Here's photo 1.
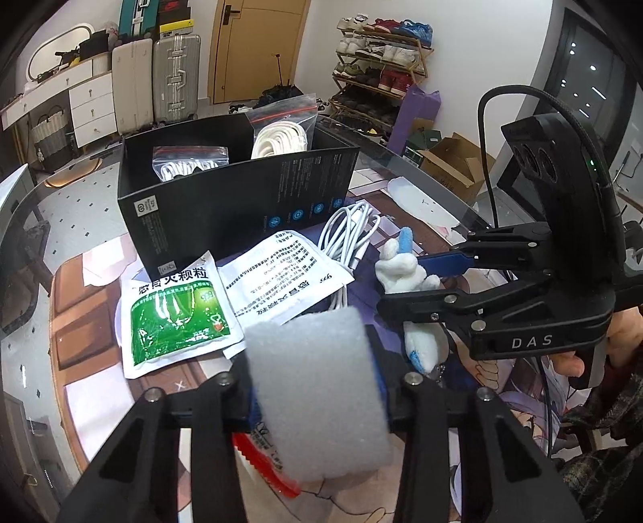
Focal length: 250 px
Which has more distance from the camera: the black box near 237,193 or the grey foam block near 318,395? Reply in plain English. Of the pair the grey foam block near 318,395 and the black box near 237,193, the one farther out is the black box.
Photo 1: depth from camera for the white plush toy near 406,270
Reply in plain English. From the look of it, the white plush toy near 406,270 is 151 mm from the camera.
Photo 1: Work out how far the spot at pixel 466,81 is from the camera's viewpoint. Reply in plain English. The spot at pixel 466,81 has a depth from the camera of 963 mm.
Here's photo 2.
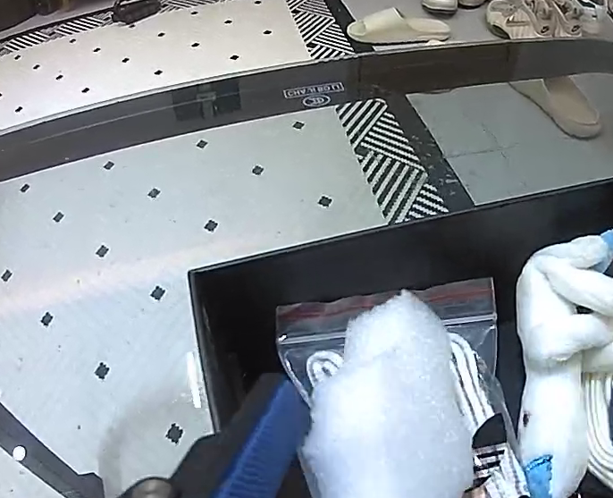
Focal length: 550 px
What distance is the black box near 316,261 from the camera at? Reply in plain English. The black box near 316,261 has a depth from the camera of 160 mm.
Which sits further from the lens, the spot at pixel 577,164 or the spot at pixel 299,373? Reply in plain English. Comparing how far the spot at pixel 299,373 and the spot at pixel 577,164 are from the camera, the farther is the spot at pixel 577,164.
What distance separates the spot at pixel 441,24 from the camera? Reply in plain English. In camera coordinates, the spot at pixel 441,24 has a depth of 1300 mm.
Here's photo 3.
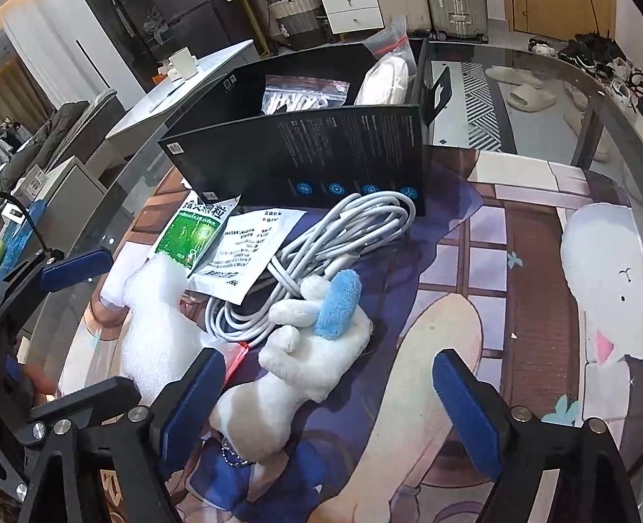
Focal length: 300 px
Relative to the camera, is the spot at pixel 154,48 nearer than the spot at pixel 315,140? nope
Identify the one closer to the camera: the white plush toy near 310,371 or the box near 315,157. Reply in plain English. Weighing the white plush toy near 310,371 against the box near 315,157 for camera distance, the nearer is the white plush toy.
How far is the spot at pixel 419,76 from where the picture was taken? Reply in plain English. The spot at pixel 419,76 is at a depth of 128 mm.
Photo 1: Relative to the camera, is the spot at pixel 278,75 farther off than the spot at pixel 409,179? yep
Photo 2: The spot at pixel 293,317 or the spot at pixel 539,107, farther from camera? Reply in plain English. For the spot at pixel 293,317 versus the spot at pixel 539,107, the deeper object is the spot at pixel 539,107.
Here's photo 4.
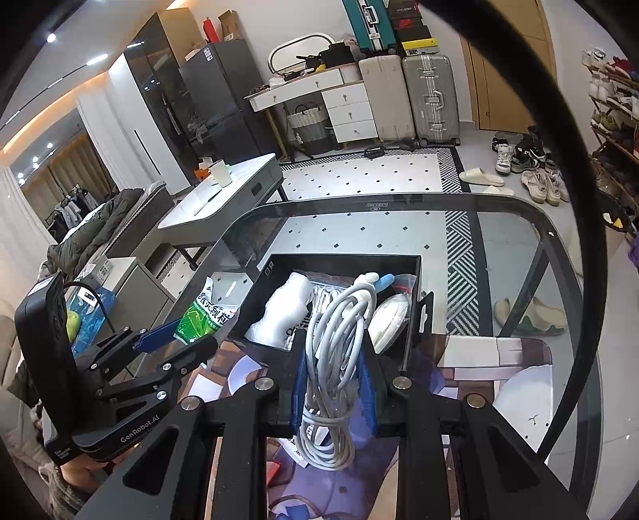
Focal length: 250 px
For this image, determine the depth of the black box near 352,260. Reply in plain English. From where the picture was taken, the black box near 352,260 is about 259 mm away.
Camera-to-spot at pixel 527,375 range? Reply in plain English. The spot at pixel 527,375 lies at roughly 174 mm from the camera.
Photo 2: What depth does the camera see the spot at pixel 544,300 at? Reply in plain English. Looking through the camera, the spot at pixel 544,300 is about 164 mm away.
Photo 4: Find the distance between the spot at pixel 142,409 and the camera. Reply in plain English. From where the picture was taken, the spot at pixel 142,409 is about 96 mm away.
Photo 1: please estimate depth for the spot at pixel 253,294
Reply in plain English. The spot at pixel 253,294 appears at a camera distance of 144 mm.
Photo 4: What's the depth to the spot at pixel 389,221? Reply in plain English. In camera coordinates, the spot at pixel 389,221 has a depth of 1064 mm.
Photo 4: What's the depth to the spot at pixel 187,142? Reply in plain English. The spot at pixel 187,142 is at a depth of 2116 mm.
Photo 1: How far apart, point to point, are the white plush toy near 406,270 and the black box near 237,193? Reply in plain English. A string stretched from the white plush toy near 406,270 to the black box near 237,193 would measure 116 mm.
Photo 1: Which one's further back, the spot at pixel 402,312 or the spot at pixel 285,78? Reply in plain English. Out of the spot at pixel 402,312 and the spot at pixel 285,78, the one further from the camera is the spot at pixel 285,78.
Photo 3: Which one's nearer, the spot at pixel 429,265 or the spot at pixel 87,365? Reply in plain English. Looking at the spot at pixel 429,265 and the spot at pixel 87,365, the camera sits closer to the spot at pixel 429,265.
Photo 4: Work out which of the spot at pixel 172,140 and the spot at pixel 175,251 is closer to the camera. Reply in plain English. Comparing how far the spot at pixel 172,140 and the spot at pixel 175,251 are from the camera, the nearer is the spot at pixel 175,251.
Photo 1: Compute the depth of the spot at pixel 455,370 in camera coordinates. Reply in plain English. The spot at pixel 455,370 lies at roughly 148 mm from the camera.
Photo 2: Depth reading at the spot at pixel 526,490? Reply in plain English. The distance between the lens and the spot at pixel 526,490 is 141 mm.
